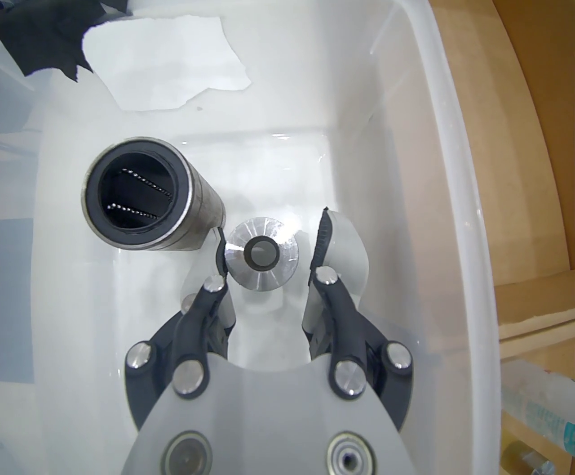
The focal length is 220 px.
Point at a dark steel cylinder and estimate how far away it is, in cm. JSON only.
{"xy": [144, 197], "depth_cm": 11.2}
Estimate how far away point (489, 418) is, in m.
0.060
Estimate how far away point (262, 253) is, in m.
0.108
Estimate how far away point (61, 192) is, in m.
0.136
